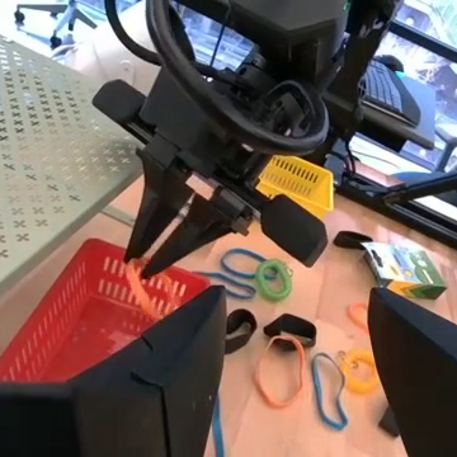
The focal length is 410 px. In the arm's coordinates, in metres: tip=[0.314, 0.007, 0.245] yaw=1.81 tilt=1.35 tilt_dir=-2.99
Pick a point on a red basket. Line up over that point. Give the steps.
Red basket: pixel (88, 319)
Where the gripper would land: below the picture
Gap right in the picture ≈ -0.081 m
Gap up in the picture ≈ 0.176 m
Picture right, in the arm's axes = (cos(yaw), sin(yaw)) = (cos(1.81), sin(1.81)) = (-0.237, 0.972)
Picture up, in the arm's axes = (-sin(yaw), cos(yaw)) = (-0.972, -0.237)
Move = gap right * picture right + gap up * picture up = -0.081 * (-0.237, 0.972) + 0.176 * (-0.972, -0.237) = (-0.152, -0.120) m
New position = tip + move = (0.314, 0.007) + (-0.152, -0.120) = (0.162, -0.113) m
Distance to move = sqrt((-0.152)^2 + (-0.120)^2) = 0.194 m
Lined up already (within 0.02 m)? 0.194 >= 0.02, so no
